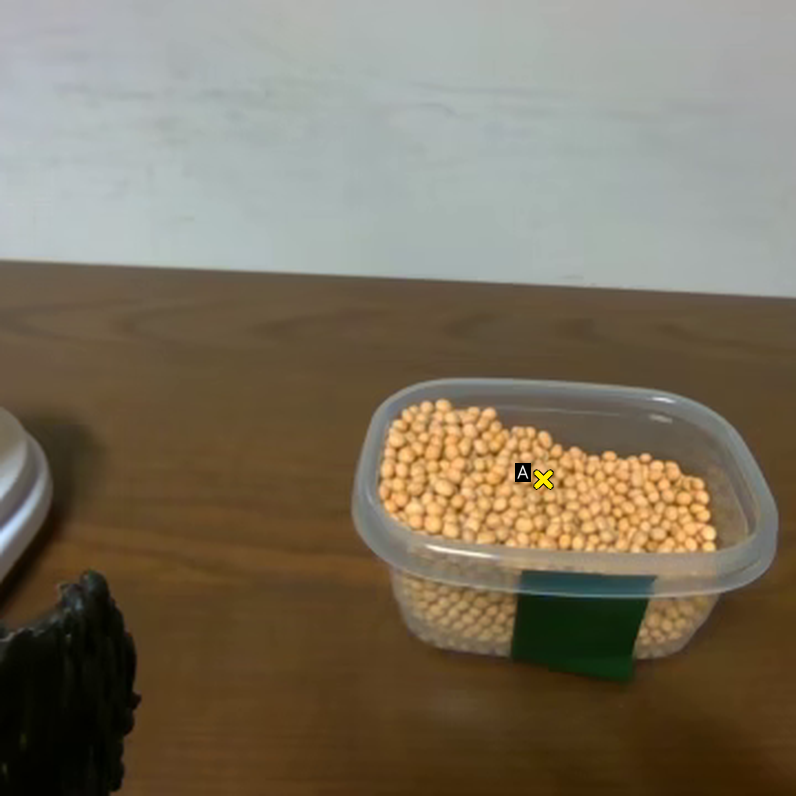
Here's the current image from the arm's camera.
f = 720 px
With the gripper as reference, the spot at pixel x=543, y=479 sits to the right.
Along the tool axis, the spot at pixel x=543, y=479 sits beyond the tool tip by 19.3 cm.
